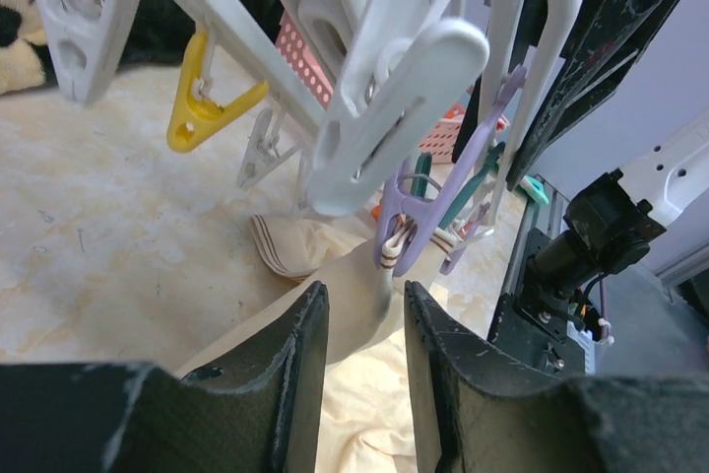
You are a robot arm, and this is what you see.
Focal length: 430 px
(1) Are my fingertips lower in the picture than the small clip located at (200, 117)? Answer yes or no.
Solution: yes
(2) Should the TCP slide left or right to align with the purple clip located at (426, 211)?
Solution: right
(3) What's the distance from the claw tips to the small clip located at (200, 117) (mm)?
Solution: 108
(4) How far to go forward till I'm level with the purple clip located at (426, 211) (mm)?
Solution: 18
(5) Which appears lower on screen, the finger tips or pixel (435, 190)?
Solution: the finger tips
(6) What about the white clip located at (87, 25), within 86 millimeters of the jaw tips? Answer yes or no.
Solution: no
